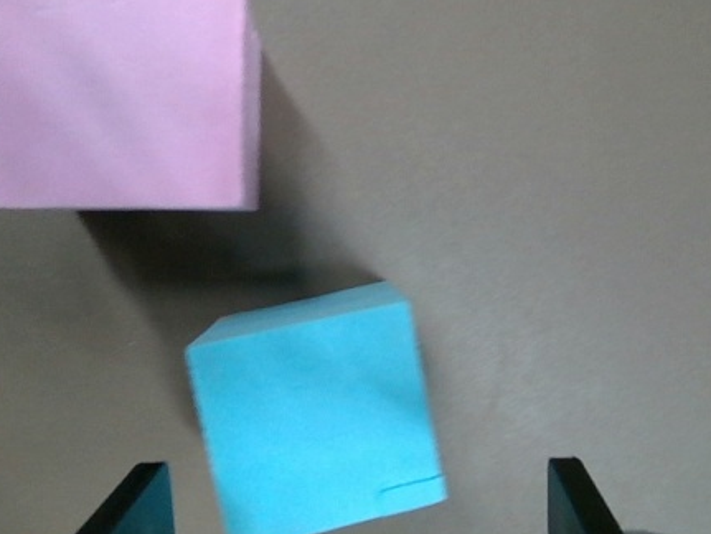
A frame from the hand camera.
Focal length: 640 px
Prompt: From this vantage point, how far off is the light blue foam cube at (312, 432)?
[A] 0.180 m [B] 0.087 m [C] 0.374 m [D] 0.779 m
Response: A

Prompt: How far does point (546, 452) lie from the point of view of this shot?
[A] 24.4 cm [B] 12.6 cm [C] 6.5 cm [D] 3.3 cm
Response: A

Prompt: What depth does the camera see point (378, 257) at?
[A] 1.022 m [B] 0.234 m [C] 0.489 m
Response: B

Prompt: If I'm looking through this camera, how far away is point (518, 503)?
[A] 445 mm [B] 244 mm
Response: B

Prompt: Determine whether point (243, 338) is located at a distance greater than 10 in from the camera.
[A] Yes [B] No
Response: B

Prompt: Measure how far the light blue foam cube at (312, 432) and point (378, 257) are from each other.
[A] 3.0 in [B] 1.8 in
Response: A

